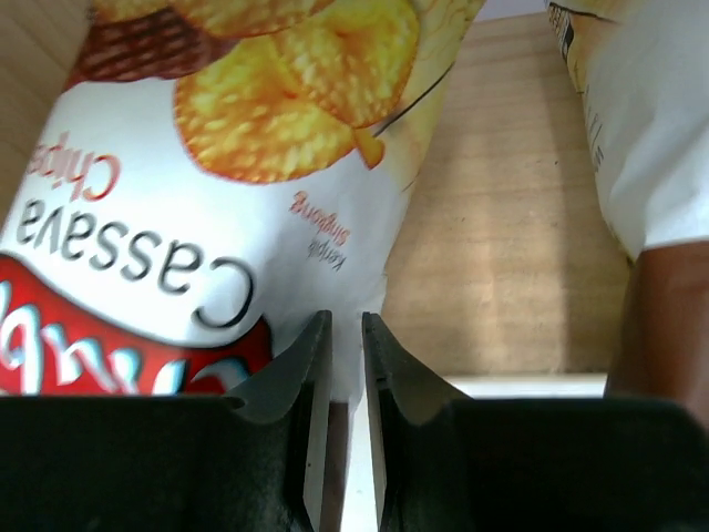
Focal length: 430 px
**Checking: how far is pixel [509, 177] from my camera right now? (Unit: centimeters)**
19.6 cm.

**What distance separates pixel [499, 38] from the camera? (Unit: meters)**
0.232 m.

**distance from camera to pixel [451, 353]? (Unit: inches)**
6.7 in, roughly.

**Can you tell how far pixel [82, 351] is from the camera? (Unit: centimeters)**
Roughly 10.5 cm.

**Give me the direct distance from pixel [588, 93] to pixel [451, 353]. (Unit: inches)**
About 4.5 in, straight-line.

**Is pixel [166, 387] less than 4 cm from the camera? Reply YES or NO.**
NO.

